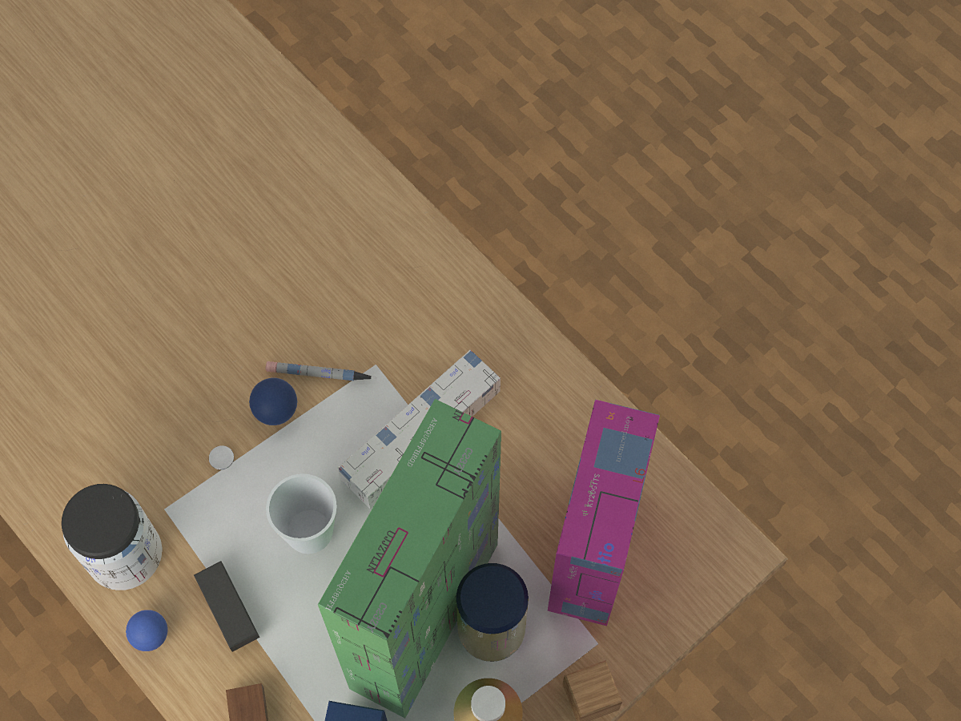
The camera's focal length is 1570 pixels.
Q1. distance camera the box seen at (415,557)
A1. 4.1 ft.

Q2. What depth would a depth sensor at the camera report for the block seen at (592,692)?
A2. Approximately 4.8 ft.

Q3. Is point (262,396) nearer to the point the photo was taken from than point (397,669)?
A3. Nope.

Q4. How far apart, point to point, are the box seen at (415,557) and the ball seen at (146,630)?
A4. It comes to 1.3 ft.

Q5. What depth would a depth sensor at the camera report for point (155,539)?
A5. The depth is 5.0 ft.

